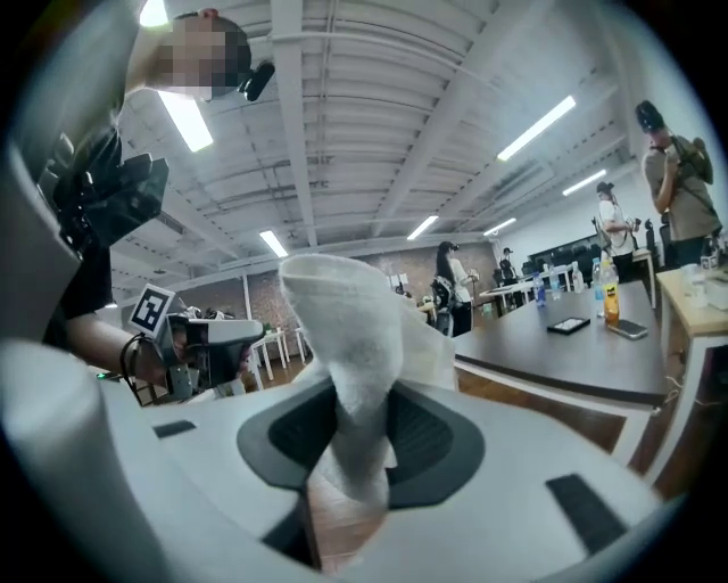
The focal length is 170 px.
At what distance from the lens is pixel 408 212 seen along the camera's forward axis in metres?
3.869

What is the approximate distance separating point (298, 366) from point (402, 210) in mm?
4078

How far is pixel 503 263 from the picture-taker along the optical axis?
359.7 centimetres

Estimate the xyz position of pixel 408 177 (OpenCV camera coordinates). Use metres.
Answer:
(0.681, -1.667, 2.256)

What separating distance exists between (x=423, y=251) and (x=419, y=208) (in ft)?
4.691

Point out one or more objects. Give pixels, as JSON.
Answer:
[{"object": "cloth", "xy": [348, 375]}]

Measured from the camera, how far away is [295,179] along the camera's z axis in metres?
1.802

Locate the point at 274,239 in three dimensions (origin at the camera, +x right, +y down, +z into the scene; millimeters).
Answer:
(-1551, -861, 2757)

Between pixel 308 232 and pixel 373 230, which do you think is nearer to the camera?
pixel 308 232

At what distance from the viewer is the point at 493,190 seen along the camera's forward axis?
306.5cm

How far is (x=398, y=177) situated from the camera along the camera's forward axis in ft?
8.132

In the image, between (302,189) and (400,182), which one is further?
(400,182)

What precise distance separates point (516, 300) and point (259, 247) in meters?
5.324

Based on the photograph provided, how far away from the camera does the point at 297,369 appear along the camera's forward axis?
3.017 meters

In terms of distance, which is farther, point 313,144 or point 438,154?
point 438,154

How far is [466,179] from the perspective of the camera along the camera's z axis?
2.778 meters

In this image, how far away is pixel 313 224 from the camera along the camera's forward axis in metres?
2.987

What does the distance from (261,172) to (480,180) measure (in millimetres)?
3753
